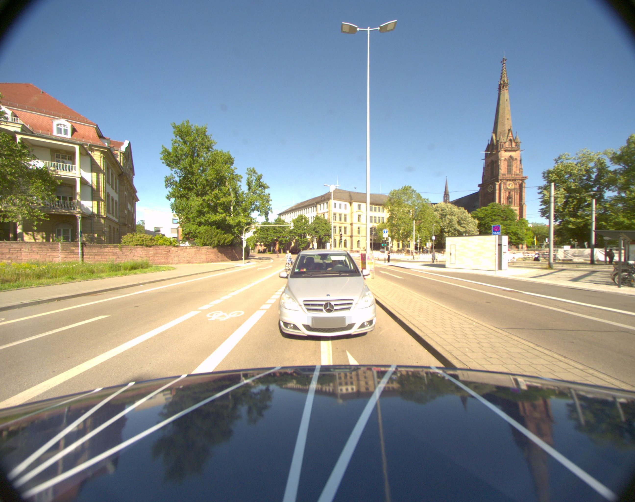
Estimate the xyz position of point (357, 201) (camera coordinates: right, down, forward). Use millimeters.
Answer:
(13838, -18535, 79963)

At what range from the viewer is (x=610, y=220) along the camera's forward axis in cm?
3510

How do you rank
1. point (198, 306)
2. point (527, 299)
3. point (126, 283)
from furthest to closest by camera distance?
point (126, 283) > point (527, 299) > point (198, 306)

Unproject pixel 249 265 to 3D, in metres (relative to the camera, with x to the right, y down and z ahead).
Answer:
(-9.22, 1.52, 29.50)

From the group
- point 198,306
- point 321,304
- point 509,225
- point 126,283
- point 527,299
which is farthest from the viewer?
point 509,225

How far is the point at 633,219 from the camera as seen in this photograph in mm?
34130

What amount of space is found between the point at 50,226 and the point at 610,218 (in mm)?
79132

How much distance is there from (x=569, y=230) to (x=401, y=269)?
43898mm

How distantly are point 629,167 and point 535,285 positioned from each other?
47.0 meters

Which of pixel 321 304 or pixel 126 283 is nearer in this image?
pixel 321 304

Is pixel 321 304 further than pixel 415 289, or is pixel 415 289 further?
pixel 415 289

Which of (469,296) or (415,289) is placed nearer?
(469,296)

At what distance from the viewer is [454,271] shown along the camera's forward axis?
671 inches

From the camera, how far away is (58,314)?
6.64 meters

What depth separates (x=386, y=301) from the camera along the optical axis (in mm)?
6729

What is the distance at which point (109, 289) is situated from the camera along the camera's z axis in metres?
10.5

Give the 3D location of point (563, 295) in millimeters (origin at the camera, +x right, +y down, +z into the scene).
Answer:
(9338, 1615, 8517)

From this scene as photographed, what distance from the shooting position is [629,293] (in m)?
8.97

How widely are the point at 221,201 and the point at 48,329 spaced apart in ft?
91.9

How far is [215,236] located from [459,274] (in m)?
29.6

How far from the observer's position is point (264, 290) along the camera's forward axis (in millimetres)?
10027

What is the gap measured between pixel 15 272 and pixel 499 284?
2359 cm

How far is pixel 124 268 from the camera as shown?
1590 cm
